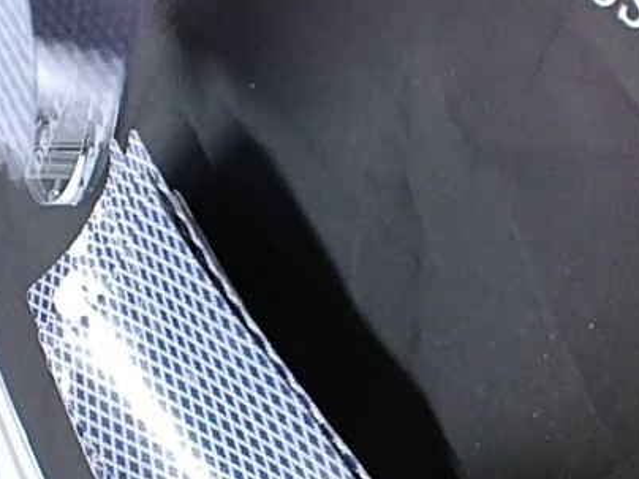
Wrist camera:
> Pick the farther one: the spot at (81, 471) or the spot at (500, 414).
the spot at (81, 471)
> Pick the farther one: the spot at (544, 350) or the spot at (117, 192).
the spot at (117, 192)
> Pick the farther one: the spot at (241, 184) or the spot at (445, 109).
the spot at (241, 184)
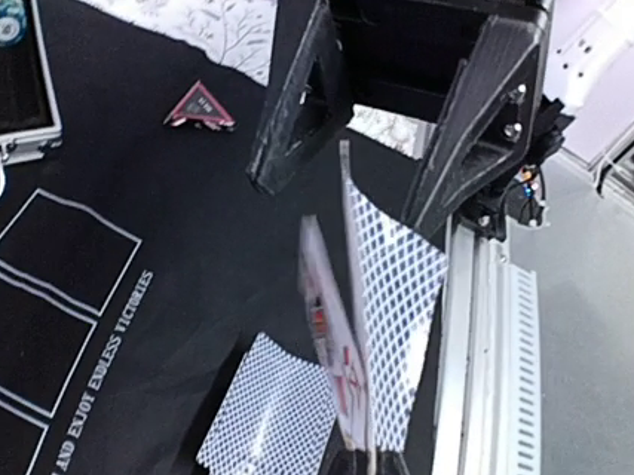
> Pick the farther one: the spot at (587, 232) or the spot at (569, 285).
the spot at (587, 232)
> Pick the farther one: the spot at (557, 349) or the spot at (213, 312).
the spot at (557, 349)
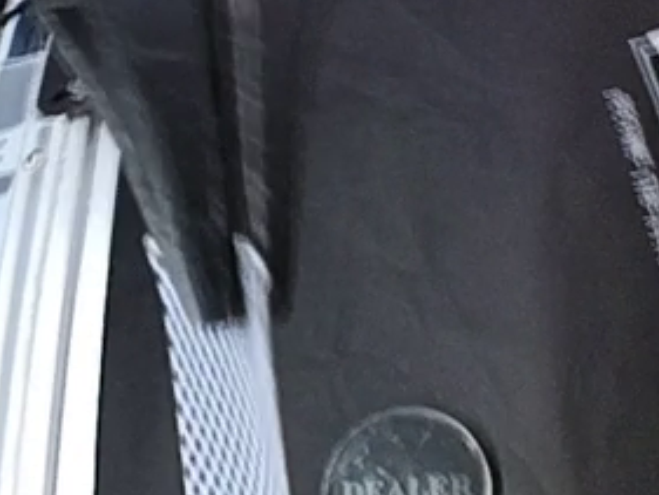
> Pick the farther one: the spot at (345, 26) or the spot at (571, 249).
the spot at (345, 26)
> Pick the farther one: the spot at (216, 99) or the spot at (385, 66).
the spot at (385, 66)
